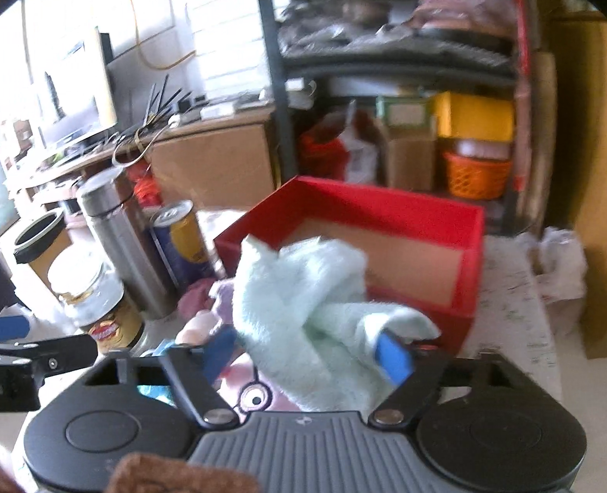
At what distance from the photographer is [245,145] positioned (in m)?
0.69

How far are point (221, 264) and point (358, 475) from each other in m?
0.33

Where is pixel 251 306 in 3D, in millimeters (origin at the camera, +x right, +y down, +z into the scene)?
(-24, 27, 129)

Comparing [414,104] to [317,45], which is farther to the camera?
[414,104]

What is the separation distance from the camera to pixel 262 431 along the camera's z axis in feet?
0.16

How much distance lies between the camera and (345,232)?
0.41 m

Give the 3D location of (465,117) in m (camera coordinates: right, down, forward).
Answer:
(0.374, -0.307, 0.550)

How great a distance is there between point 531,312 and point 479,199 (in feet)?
1.77

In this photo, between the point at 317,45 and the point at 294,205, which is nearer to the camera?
the point at 294,205

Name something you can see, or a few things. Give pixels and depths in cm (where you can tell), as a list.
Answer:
- red box [379,203]: 38.8 cm
- pale green towel [297,300]

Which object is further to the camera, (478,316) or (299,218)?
(299,218)

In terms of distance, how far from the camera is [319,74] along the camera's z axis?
546 mm

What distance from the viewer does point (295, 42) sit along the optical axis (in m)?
0.50

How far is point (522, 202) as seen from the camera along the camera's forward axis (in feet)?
1.85

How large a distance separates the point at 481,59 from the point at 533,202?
0.37m

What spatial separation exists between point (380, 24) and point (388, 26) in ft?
0.33

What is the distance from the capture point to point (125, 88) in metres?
0.97

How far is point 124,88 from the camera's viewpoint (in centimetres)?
96.8
